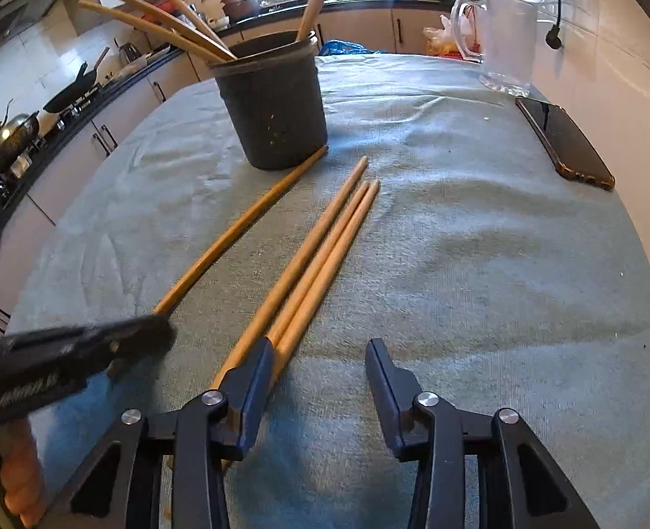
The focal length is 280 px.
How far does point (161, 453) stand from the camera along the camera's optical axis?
0.198ft

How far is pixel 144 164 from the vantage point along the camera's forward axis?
0.285 m

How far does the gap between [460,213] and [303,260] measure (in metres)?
0.106

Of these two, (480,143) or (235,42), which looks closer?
(480,143)

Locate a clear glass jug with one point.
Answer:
(504, 45)

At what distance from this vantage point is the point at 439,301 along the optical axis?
0.445 feet

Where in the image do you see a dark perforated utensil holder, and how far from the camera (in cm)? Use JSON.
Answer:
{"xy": [275, 104], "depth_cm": 16.8}

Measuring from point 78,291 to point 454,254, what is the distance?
31.0 centimetres

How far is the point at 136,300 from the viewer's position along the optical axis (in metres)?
0.167

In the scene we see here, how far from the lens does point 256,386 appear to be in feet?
0.277

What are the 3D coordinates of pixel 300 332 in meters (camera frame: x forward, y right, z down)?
(0.135, -0.012, 0.033)

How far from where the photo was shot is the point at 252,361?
97 mm

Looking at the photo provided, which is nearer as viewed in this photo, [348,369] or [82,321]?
[348,369]

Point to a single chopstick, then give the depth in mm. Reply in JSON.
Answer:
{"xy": [241, 231], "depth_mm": 184}

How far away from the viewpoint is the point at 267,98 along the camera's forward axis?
16.3 cm

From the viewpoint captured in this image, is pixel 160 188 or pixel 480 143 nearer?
pixel 480 143

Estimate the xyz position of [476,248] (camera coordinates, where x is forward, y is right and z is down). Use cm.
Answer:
(14.9, 9.0, -1.0)

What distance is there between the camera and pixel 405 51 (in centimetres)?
98.9

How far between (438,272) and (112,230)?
0.291m

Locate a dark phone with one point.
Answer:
(563, 140)

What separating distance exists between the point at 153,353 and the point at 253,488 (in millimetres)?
100
